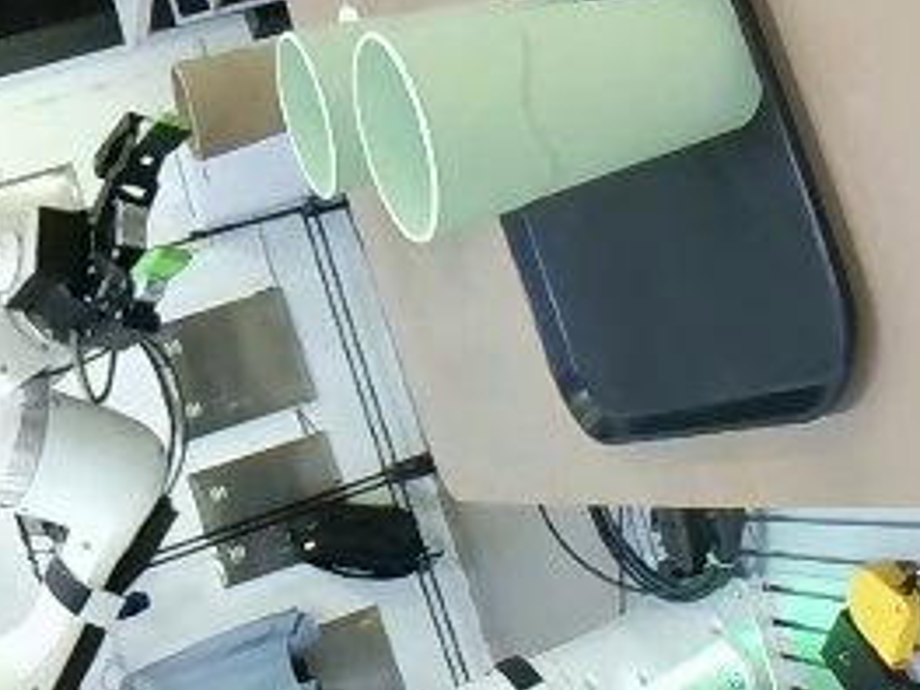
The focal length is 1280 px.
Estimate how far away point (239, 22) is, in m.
3.995
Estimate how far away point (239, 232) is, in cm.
423.1
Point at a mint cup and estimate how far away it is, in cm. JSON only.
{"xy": [494, 110], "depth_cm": 47.2}
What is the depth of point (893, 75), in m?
0.450
